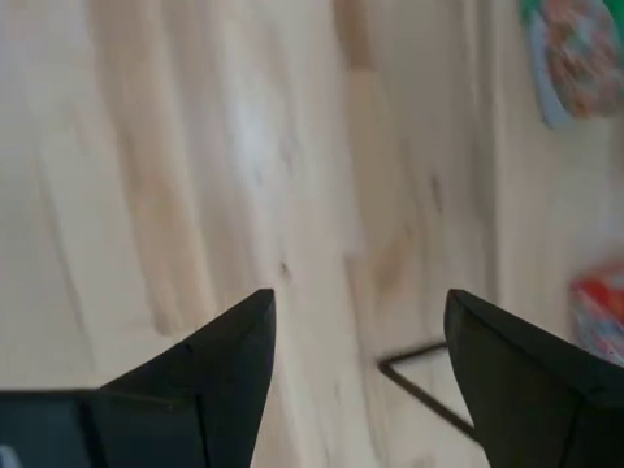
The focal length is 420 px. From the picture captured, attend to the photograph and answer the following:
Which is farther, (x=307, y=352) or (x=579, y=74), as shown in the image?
(x=307, y=352)

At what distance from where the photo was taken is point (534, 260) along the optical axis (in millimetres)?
226

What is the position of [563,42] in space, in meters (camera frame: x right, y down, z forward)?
(0.123, -0.094, 0.200)

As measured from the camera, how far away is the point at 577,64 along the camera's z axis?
199 millimetres

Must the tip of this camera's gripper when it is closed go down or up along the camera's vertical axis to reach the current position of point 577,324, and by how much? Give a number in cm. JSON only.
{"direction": "down", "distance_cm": 3.4}

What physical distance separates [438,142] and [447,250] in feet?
0.331

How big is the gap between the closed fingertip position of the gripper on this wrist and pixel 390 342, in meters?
0.286

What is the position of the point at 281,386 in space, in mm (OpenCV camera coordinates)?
(-25, 125, 341)

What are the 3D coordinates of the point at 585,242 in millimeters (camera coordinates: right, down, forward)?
(161, 5, 241)

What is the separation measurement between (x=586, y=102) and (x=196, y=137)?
0.239 m

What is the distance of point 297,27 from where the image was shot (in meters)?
0.317

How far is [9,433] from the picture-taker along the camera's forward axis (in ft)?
0.111

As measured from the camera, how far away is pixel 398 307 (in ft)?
1.237

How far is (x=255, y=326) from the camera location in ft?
0.272

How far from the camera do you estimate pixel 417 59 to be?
36.0cm

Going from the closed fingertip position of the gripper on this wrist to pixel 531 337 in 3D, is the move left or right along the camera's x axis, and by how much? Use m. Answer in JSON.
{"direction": "right", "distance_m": 0.026}

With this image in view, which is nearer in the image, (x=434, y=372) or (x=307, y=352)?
(x=307, y=352)

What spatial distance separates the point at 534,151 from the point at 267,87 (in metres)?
0.190

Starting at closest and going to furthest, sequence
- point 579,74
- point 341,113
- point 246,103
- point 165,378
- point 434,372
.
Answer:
point 165,378, point 579,74, point 246,103, point 341,113, point 434,372

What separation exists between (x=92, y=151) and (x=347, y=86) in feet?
0.636

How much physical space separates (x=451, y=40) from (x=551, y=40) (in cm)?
18.5

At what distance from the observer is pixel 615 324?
221mm

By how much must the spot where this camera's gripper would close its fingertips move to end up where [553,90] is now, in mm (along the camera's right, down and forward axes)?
(114, -95, 108)

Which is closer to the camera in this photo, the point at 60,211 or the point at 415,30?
the point at 60,211

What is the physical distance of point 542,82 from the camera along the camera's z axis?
0.217m

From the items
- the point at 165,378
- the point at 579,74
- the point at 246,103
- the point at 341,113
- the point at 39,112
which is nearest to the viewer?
the point at 165,378

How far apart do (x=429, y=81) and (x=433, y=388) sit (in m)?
0.287
